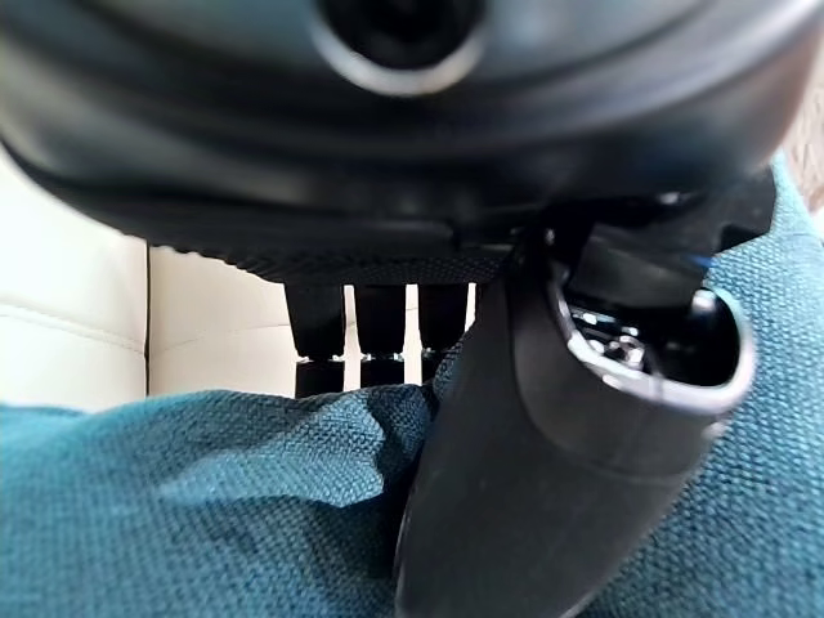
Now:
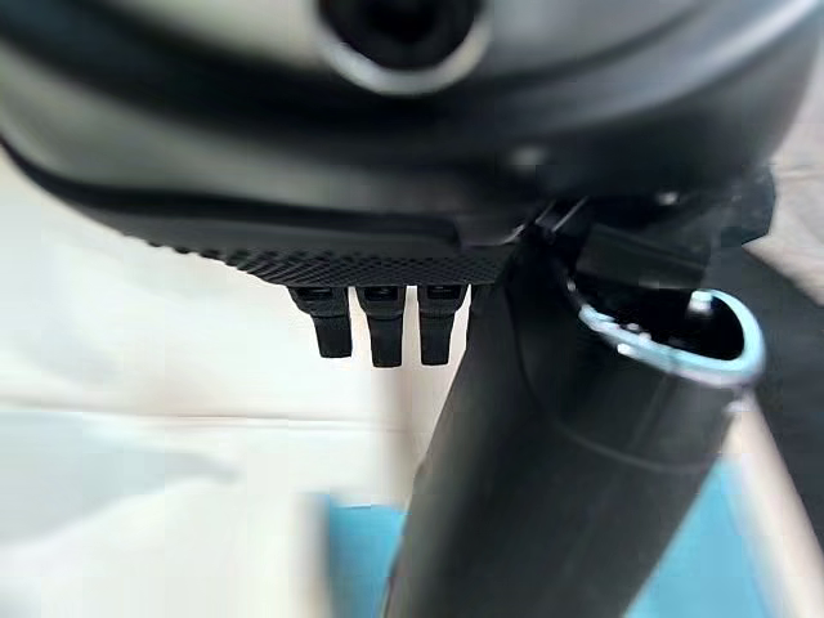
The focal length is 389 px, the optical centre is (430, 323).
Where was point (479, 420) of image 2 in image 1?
on the gripper
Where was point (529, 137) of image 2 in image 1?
on the gripper
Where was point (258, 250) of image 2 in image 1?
on the gripper
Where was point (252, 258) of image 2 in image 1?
on the gripper
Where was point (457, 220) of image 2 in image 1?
on the gripper
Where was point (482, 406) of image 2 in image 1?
on the gripper
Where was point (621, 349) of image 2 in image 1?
moved
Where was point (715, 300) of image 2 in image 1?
on the gripper
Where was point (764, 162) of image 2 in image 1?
on the gripper
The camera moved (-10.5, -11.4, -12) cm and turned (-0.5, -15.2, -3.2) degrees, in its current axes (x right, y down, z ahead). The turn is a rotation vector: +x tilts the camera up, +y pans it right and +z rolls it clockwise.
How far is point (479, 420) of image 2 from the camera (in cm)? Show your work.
Match in image 1: it moves with the camera, so can't triangulate
Estimated depth ≈ 7.8 cm
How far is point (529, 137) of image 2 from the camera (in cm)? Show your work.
Match in image 1: it moves with the camera, so can't triangulate
Estimated depth ≈ 5.0 cm
